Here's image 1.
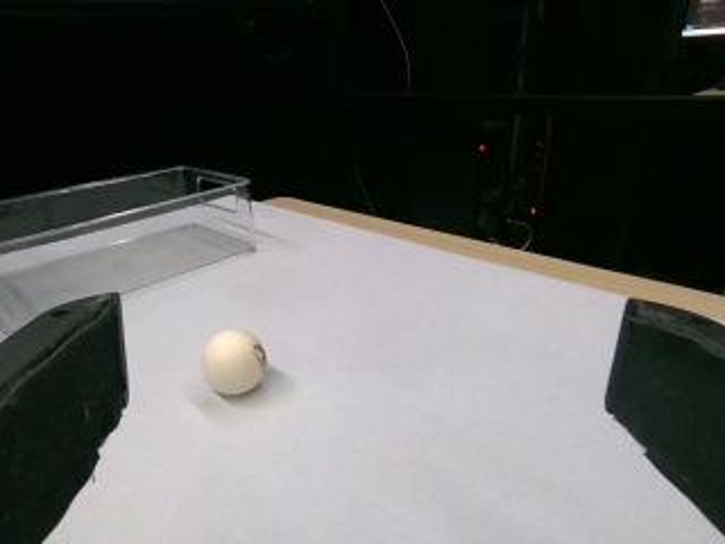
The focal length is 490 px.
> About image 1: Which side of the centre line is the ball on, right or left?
left
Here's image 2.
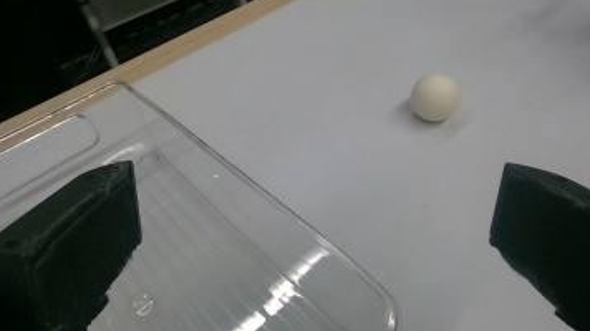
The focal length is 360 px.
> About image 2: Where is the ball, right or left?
right
